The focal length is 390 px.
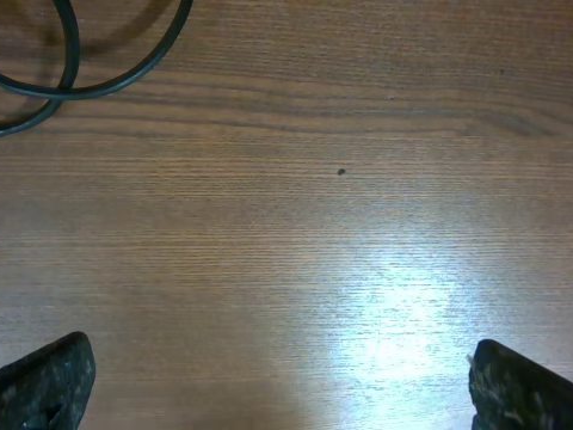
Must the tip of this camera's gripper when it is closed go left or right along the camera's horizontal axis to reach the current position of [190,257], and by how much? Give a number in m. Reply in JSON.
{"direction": "left", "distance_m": 0.062}

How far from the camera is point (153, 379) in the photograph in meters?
0.275

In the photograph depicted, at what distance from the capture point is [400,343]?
0.289 m

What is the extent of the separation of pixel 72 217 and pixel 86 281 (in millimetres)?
43

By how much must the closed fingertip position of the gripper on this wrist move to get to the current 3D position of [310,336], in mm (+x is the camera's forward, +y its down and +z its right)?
(184, 52, 18)

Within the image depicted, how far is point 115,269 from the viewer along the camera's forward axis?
248 mm

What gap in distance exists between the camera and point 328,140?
0.784 feet

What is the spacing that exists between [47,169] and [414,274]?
24.6 centimetres

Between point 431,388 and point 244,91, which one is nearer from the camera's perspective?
point 244,91

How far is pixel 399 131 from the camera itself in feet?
0.795

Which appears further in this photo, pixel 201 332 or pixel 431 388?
pixel 431 388

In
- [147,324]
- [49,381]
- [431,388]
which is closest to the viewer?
[49,381]

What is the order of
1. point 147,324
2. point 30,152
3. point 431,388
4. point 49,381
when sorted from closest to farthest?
point 49,381 < point 30,152 < point 147,324 < point 431,388

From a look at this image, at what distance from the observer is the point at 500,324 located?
295 millimetres

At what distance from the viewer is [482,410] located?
0.090 meters

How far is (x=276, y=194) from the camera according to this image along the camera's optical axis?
0.804ft

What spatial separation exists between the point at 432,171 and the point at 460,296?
0.099m

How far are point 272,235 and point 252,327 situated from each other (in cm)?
6.9

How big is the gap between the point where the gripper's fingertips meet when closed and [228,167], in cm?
15.9

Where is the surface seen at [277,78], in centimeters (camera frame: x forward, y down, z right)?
(22.5, -7.9, -0.5)

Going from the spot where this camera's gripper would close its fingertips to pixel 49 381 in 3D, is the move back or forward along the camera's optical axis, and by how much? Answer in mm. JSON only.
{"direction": "back", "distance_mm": 17}

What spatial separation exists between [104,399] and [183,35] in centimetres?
25.1

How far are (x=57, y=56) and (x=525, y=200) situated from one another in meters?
0.305

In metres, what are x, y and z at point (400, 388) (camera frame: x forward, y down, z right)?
(0.302, 0.136, 0.089)

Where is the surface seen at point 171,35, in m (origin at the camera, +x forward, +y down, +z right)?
(0.209, -0.098, -0.063)

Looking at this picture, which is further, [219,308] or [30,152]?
[219,308]

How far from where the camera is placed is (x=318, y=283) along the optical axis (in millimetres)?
267
